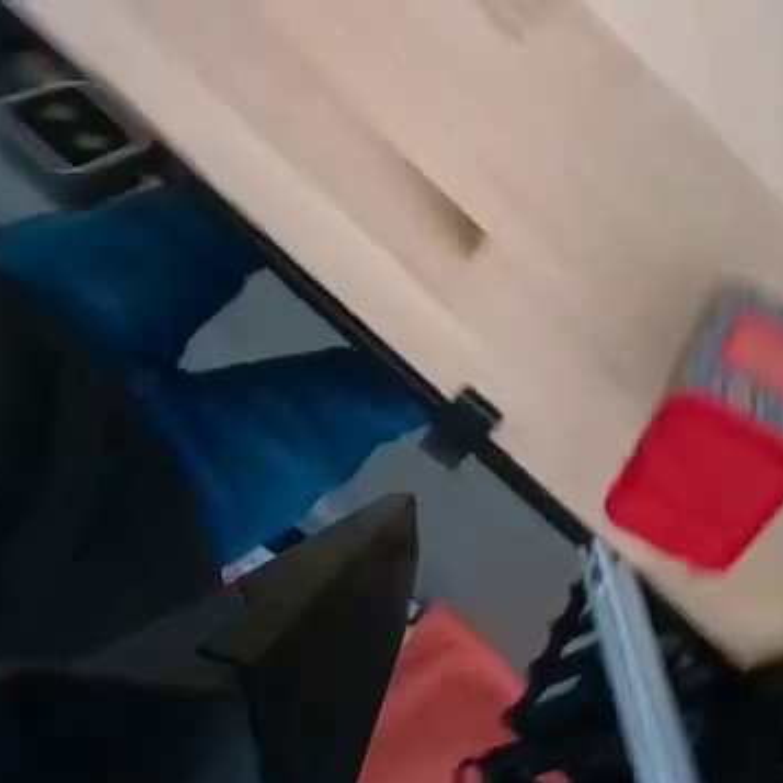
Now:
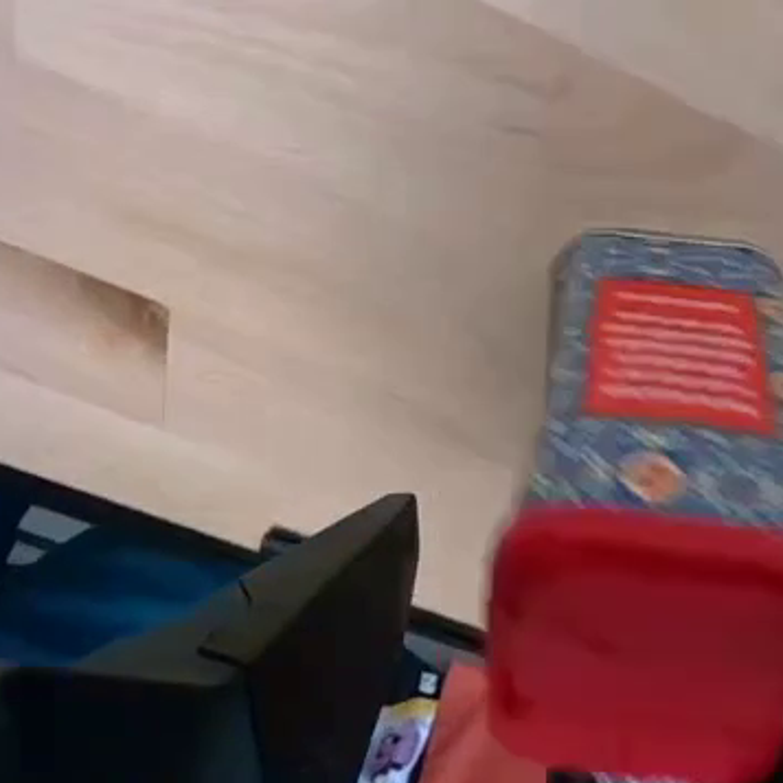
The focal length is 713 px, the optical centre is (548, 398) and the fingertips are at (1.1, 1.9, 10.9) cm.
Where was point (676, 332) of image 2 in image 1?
[770, 344]
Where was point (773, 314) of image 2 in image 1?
out of view
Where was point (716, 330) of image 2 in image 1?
out of view
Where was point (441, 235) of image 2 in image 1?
[662, 251]
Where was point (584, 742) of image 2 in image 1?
[656, 513]
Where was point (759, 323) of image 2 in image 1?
out of view
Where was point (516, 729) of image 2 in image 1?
[625, 496]
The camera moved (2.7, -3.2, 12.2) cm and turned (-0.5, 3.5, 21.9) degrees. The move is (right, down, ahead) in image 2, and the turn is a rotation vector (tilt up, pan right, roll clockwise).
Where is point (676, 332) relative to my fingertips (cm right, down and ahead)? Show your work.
In image 1: (770, 344)
Lens distortion: small
Corrected for the turn = (770, 344) rotated by (0.5, -3.5, -21.9) degrees = (688, 269)
Disparity in y = 269 - 332 = -63 px
Pixels from centre = 269 - 398 = -129 px
Depth = (focal length · move down - pixels from centre · move ahead) / disparity = (713 · (-3.2) - (-129) · 12.2) / (-63) = (-2281.6 - (-1573.8)) / (-63) = -707.8 / (-63) = 11.2 cm
Right of the camera = (x - centre x) · depth / focal length = (676 - 548) · 11.2 / 713 = 2.0 cm
Down from the camera = (y - centre y) · depth / focal length = (332 - 398) · 11.2 / 713 = -1.0 cm
Offset = (right, down, depth) - fingertips = (2.0, -1.0, 11.2) - (1.1, 1.9, 10.9) = (0.9, -2.9, 0.3) cm
If I closed now, would that point be between the fingertips? no
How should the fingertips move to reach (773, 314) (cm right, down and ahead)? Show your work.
In image 1: out of view, so can't triangulate
Depth by eye ≈ 12.4 cm
Right of the camera = (x - centre x) · depth / focal length = (773 - 548) · 12.4 / 713 = 3.9 cm
Down from the camera = (y - centre y) · depth / focal length = (314 - 398) · 12.4 / 713 = -1.5 cm
Offset = (right, down, depth) - fingertips = (3.9, -1.5, 12.4) - (1.1, 1.9, 10.9) = (2.8, -3.4, 1.5) cm
If I closed now, would that point be between the fingertips? no
